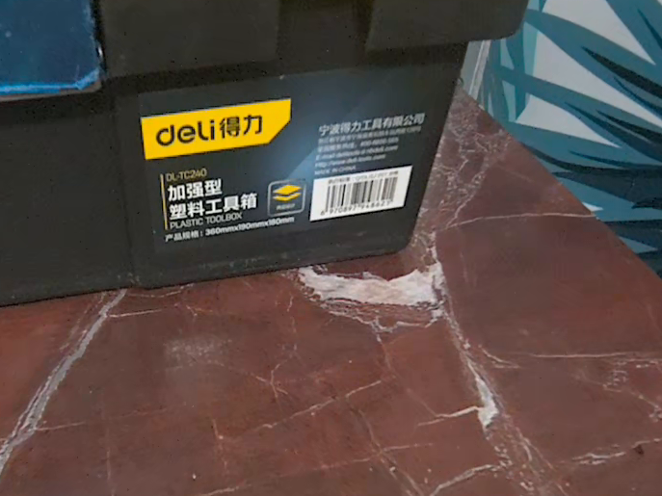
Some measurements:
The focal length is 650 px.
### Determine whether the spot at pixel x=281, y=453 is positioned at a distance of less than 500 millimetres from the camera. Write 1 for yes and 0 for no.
1

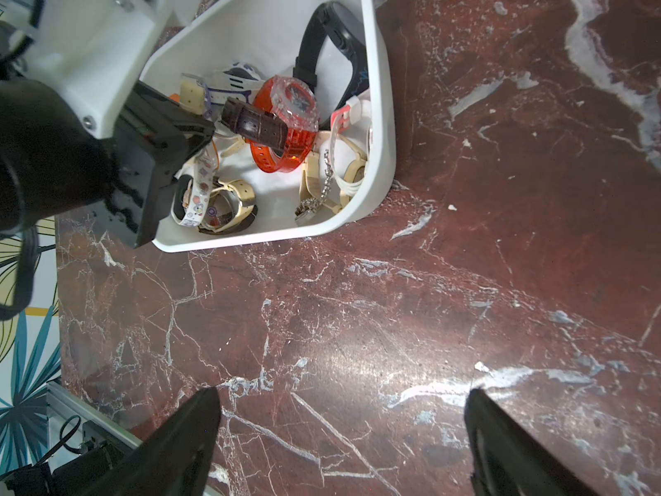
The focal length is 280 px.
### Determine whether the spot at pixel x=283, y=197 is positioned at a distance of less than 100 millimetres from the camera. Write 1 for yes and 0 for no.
0

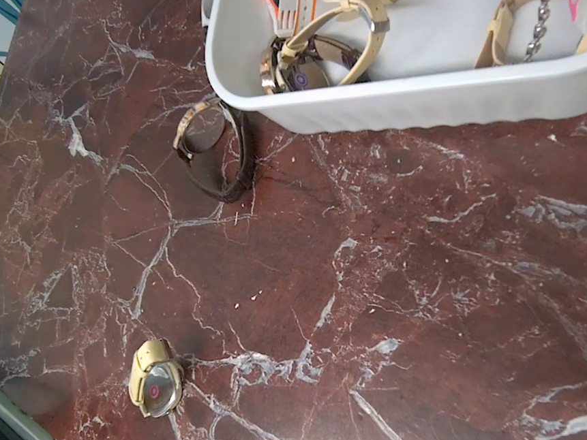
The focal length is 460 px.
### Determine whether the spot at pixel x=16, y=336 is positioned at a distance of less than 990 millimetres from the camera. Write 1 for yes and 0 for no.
1

